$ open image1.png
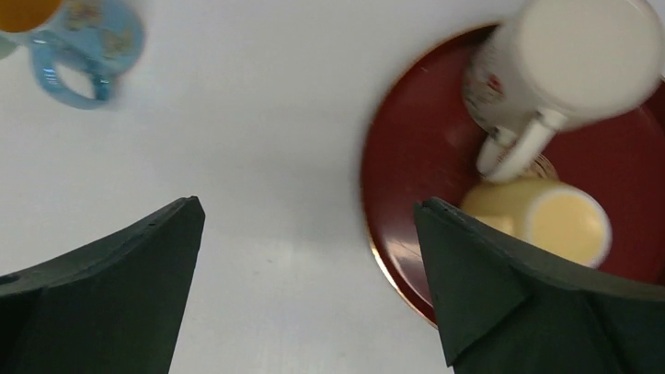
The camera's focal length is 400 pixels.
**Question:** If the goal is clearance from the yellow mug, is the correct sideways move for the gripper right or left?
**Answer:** left

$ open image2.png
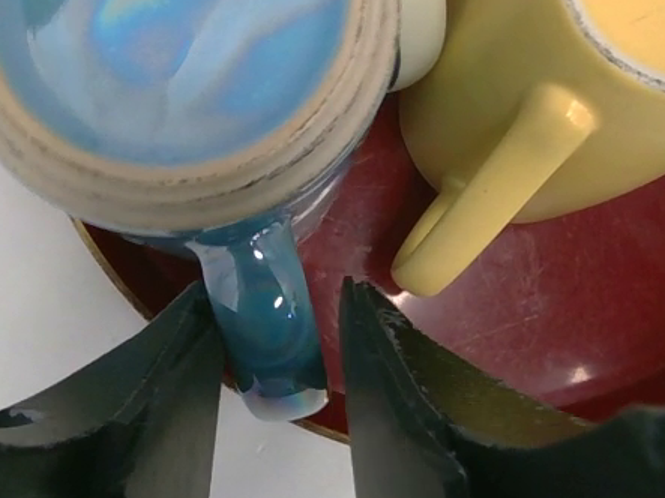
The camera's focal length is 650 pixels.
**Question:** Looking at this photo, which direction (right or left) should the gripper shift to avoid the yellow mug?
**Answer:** left

